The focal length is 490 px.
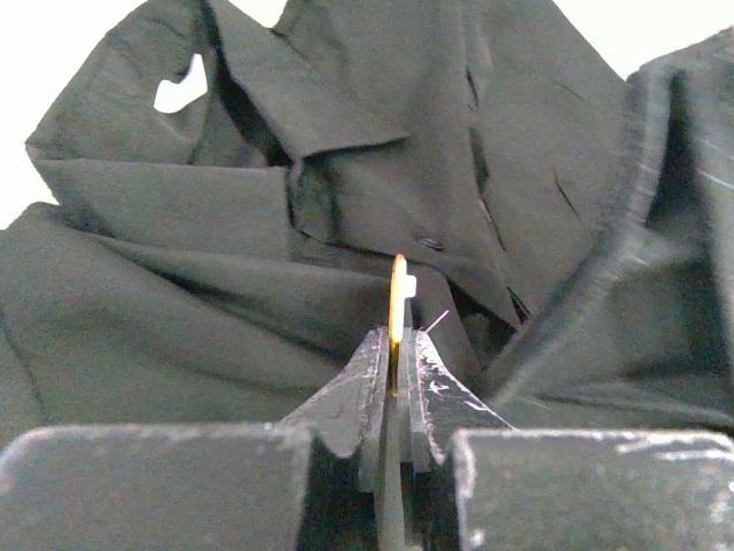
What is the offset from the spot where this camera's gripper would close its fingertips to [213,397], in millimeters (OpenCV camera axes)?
(-77, 33, 73)

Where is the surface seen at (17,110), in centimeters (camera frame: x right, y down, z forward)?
(-18.6, -8.8, 27.8)

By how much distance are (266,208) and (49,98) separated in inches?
6.00

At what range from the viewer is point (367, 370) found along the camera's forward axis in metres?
0.105

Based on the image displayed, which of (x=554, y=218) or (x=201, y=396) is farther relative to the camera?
(x=554, y=218)

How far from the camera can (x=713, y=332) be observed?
104 millimetres

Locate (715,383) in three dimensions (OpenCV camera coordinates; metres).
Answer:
(0.081, 0.025, 0.107)

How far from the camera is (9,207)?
26.2 centimetres

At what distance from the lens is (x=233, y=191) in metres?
0.231

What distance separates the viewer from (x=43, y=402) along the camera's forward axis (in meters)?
0.212

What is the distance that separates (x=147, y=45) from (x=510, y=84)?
229 millimetres

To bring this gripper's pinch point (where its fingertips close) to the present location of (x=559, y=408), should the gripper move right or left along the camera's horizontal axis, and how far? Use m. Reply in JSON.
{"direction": "right", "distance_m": 0.043}

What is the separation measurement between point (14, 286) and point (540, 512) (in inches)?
9.41

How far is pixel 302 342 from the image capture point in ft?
0.745

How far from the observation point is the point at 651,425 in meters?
0.123

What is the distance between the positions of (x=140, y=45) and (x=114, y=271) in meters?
0.132

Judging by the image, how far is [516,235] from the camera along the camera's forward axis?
1.004 feet

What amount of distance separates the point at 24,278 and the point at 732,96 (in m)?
0.244

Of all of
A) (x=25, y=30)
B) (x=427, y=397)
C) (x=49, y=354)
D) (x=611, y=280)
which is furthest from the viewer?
(x=25, y=30)

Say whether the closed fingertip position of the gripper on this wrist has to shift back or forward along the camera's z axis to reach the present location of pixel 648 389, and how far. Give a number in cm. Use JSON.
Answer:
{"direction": "back", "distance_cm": 3.1}

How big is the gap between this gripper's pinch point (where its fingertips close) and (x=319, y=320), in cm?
8.1

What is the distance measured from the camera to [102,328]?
0.215 metres

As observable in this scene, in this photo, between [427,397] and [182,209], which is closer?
[427,397]

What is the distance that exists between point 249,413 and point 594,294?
0.526 feet

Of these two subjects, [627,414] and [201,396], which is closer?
[627,414]

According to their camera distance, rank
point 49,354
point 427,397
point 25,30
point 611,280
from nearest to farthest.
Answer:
1. point 427,397
2. point 611,280
3. point 49,354
4. point 25,30

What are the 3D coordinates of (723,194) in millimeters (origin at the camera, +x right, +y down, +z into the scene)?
(66, -15, 85)
